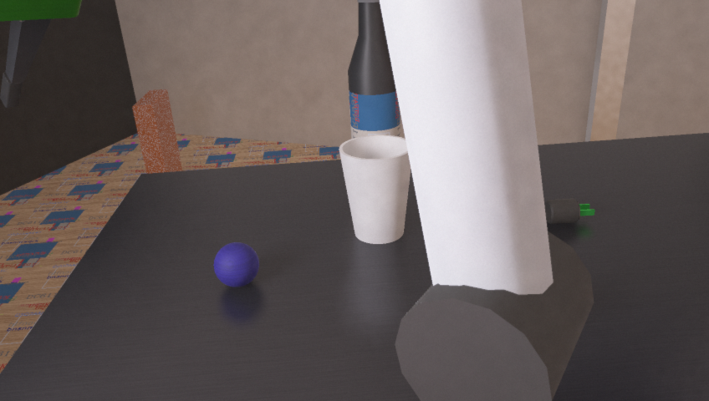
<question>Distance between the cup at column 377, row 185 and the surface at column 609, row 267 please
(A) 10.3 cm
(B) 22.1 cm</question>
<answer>(B)</answer>
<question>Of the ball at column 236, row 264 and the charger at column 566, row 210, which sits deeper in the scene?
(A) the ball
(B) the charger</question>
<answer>(B)</answer>
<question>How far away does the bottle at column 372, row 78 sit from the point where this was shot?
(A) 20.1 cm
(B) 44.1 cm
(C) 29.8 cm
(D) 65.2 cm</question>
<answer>(D)</answer>
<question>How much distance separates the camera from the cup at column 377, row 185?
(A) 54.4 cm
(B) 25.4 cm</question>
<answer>(A)</answer>
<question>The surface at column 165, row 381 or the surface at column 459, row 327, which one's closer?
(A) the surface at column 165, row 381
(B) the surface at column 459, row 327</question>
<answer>(B)</answer>
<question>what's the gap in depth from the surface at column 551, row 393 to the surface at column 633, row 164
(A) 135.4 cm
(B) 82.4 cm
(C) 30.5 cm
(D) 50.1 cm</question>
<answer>(D)</answer>
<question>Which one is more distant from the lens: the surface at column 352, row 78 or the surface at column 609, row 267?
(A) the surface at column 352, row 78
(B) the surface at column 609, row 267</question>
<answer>(A)</answer>
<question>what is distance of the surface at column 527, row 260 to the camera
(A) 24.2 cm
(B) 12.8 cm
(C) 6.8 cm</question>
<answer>(A)</answer>
